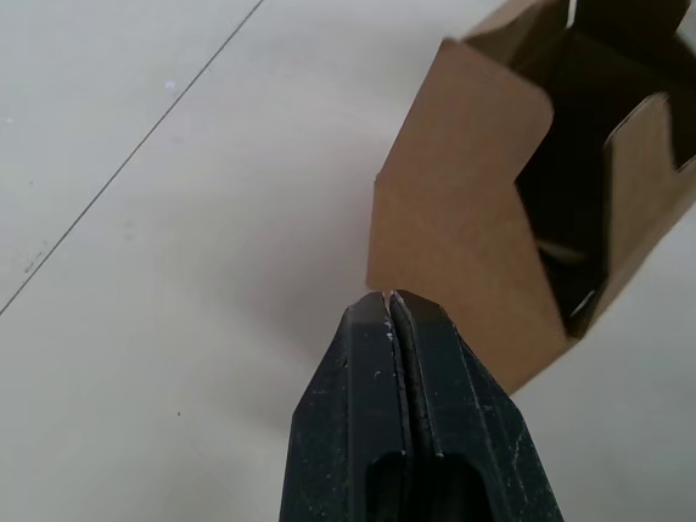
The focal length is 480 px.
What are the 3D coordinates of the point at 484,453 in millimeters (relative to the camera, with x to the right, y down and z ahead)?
(16, 22, 55)

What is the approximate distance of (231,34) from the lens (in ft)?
0.93

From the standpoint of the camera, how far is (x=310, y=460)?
59mm

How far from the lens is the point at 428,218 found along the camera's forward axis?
0.12m

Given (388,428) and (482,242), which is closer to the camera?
(388,428)

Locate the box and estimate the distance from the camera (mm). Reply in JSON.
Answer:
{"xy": [487, 222], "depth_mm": 111}

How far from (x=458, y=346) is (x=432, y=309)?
0.01 meters

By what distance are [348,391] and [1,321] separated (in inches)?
7.44

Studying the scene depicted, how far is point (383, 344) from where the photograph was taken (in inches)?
2.77

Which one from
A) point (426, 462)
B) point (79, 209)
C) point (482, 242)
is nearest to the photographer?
point (426, 462)

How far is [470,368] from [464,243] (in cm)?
5.8

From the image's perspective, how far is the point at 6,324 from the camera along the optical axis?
19.0 cm

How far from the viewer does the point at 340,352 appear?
75mm

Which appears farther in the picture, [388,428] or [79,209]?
[79,209]

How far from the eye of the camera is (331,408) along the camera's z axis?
6.4cm

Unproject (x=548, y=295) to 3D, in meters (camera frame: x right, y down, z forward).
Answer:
(0.047, 0.008, 0.114)

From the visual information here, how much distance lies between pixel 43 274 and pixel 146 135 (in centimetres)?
8.5

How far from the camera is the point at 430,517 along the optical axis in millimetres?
63
